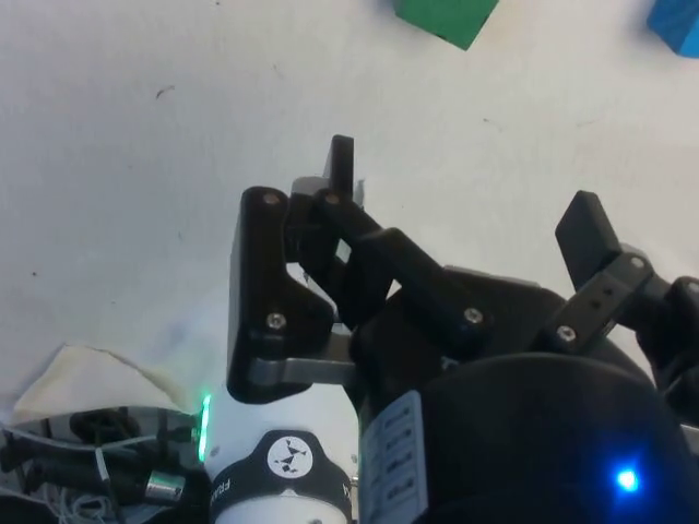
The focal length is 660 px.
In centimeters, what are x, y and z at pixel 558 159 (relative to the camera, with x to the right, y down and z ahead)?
(15.6, -8.6, 50.5)

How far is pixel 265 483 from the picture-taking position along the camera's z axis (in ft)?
1.720

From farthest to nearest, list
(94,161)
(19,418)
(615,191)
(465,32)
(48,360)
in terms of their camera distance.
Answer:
(19,418)
(48,360)
(615,191)
(94,161)
(465,32)

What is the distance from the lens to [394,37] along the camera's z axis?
0.434 m

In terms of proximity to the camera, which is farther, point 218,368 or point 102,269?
point 218,368

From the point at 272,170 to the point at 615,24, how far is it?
25.4 centimetres

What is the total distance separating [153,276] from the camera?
56.7cm

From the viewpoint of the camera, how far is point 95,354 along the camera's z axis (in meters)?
0.627

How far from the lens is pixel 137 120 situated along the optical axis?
465 millimetres

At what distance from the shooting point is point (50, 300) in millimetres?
581

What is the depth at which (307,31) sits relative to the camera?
0.428 metres

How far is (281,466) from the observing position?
0.533 m

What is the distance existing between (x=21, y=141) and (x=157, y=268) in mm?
143

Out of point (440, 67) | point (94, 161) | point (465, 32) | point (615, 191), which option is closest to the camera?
point (465, 32)

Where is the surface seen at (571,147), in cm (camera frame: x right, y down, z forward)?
(16.4, -9.4, 49.8)

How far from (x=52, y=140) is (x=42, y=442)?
36.9 centimetres

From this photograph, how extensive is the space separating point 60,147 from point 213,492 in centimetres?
29.8

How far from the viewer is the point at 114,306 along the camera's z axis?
1.930 ft

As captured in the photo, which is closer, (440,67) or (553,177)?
(440,67)

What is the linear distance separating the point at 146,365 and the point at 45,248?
155 mm

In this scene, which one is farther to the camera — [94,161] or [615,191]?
[615,191]

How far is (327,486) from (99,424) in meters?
0.298

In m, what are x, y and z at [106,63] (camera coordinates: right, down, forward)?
(-0.160, -0.137, 0.437)
